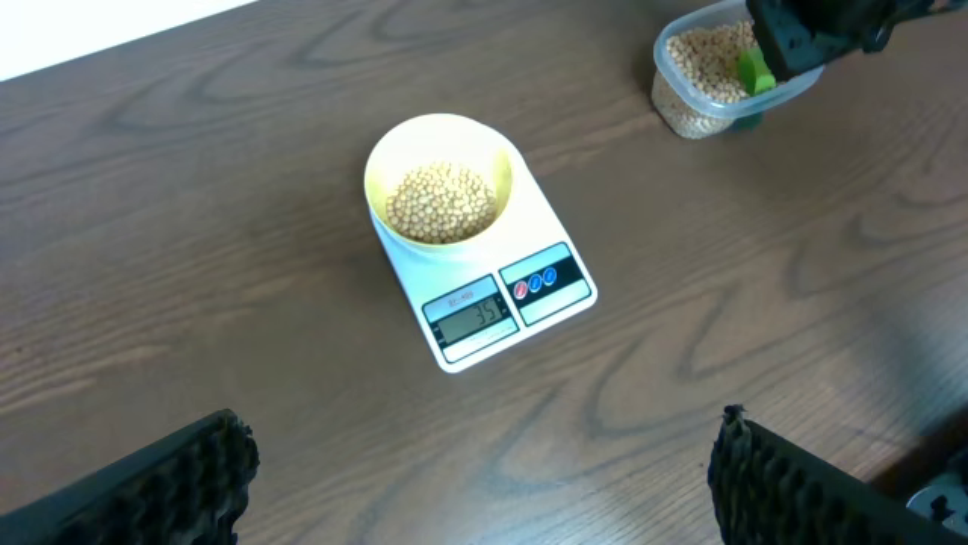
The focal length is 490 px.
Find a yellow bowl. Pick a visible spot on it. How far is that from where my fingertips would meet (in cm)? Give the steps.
Where the fingertips would meet: pixel (482, 447), depth: about 9.5 cm
Yellow bowl: pixel (439, 137), depth: about 41.5 cm
Forward = object depth - fingertip depth = 41.5 - 9.5 = 32.0 cm
Right of the fingertips: about -4.0 cm
Down from the fingertips: about -14.9 cm
Total distance = sqrt(forward^2 + right^2 + down^2) = sqrt(32.0^2 + (-4.0)^2 + (-14.9)^2) = 35.5 cm
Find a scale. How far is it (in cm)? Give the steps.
Location: (495, 286)
Opposite edges: (413, 118), (523, 339)
Apparent size = sqrt((523 - 413)^2 + (339 - 118)^2) = 247 px
Actual size: about 20.4 cm
Depth = focal length * actual size / apparent size = 490 * 20.4 / 247 = 40.5 cm
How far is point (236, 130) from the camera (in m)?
0.489
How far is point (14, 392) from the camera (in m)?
0.392
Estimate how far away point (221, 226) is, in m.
0.452
